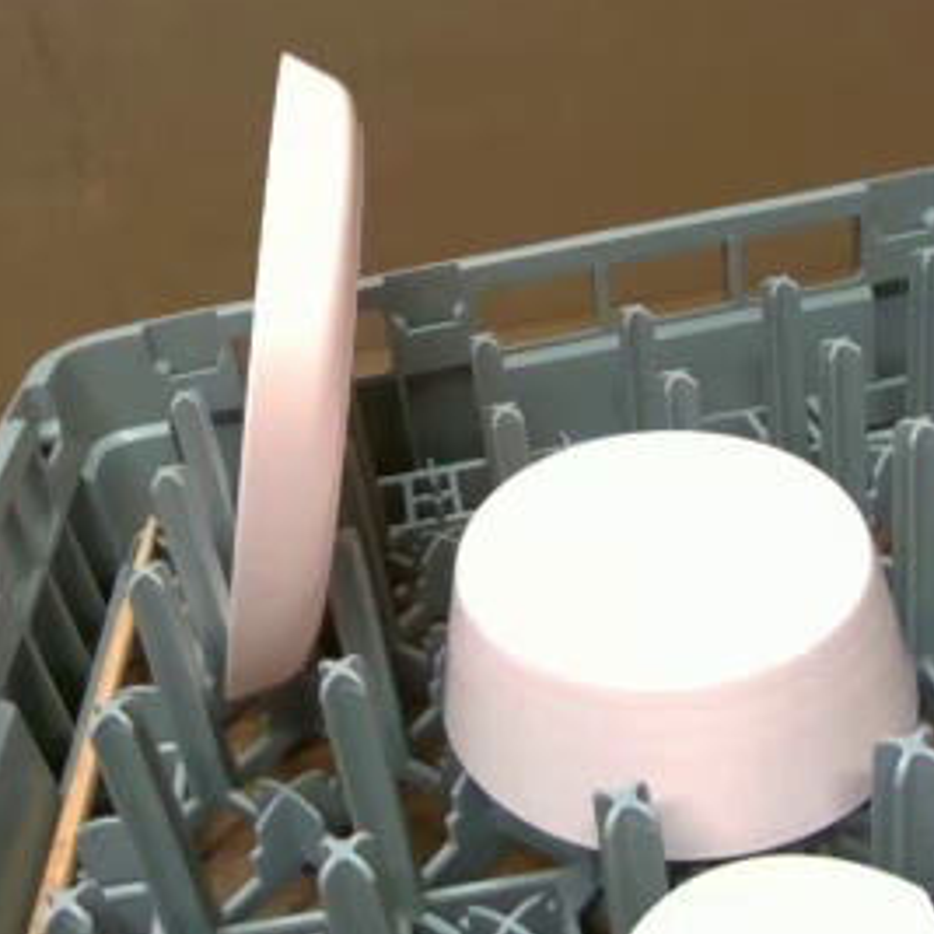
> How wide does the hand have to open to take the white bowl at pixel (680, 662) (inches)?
4 in
